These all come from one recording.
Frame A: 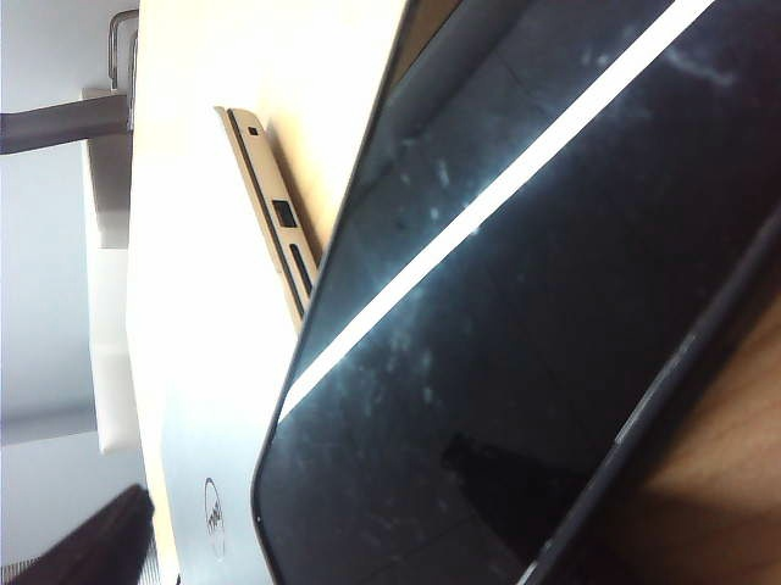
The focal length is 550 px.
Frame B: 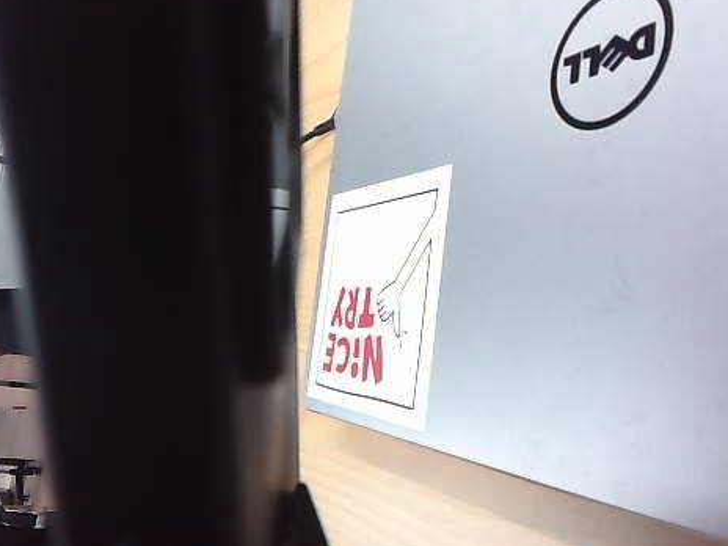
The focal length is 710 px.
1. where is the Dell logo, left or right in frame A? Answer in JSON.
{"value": "left"}
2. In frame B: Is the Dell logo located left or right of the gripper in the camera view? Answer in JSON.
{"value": "right"}
